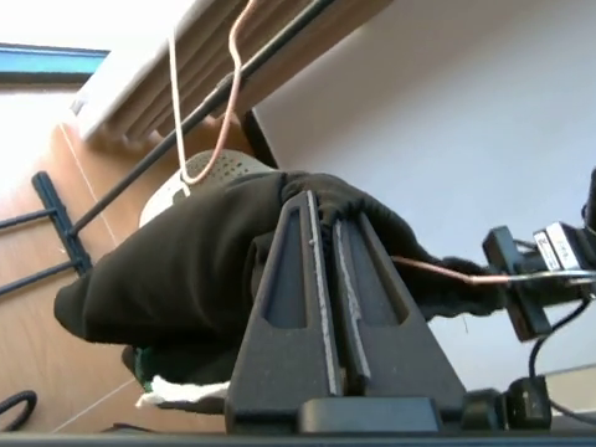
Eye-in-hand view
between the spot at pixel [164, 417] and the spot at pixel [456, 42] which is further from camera The spot at pixel [456, 42].
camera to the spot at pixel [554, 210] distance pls Around 1.30 m.
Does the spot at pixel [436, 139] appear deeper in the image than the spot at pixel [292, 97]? No.
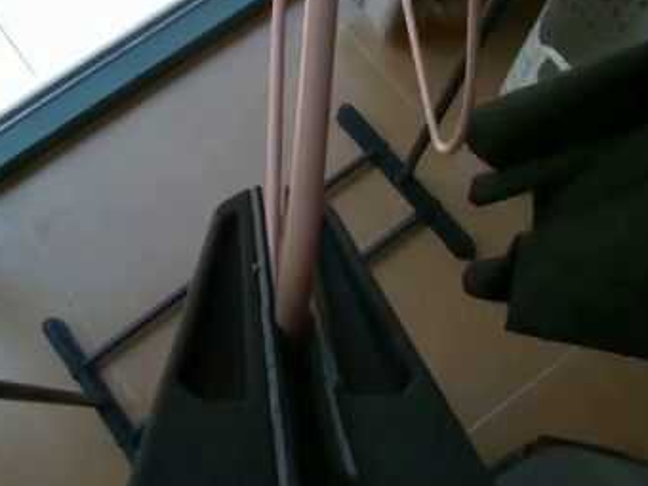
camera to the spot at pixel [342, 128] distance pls Around 1.32 m.
